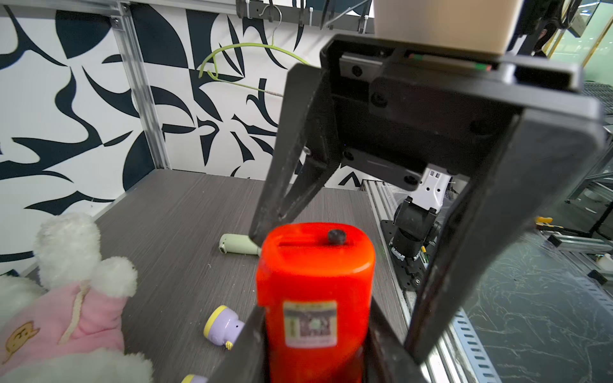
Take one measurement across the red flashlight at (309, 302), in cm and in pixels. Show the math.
Actual span ≈ 3.5 cm
Edge pixels: (257, 302), (370, 302)
Span in the image = 370 - 257 = 113 px
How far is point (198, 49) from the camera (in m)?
0.611
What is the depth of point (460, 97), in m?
0.073
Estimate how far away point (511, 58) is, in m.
0.077
